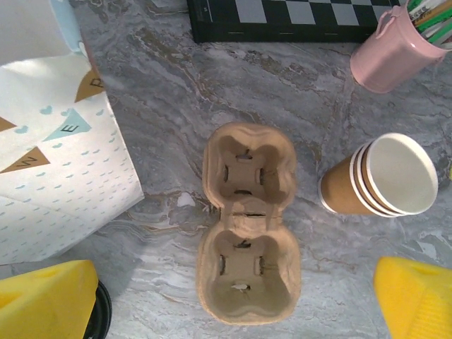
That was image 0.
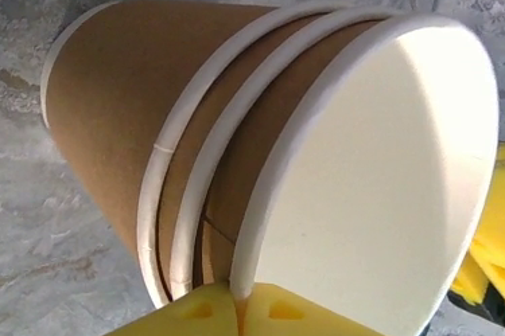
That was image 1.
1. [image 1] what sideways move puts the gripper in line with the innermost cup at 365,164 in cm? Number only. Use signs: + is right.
+3.1
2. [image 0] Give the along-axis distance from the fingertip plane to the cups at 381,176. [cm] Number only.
20.3
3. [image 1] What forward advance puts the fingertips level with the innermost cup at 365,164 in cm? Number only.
4.3
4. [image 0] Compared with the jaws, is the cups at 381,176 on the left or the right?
right
